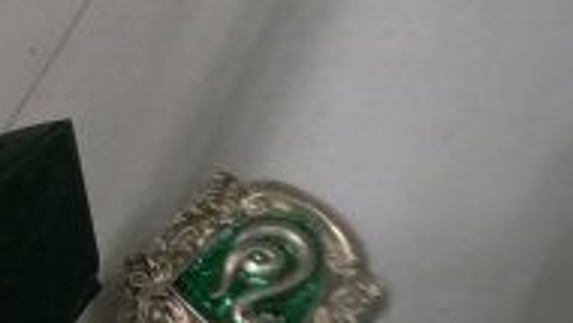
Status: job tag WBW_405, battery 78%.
**Estimate depth: the spot at pixel column 128, row 4.**
12.3 cm

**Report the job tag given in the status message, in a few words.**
The job tag is WBW_405.

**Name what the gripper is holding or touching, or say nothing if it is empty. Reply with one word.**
Nothing

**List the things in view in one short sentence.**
An ornate metallic badge with a green centre and a dark angular object are in view against a pale surface.

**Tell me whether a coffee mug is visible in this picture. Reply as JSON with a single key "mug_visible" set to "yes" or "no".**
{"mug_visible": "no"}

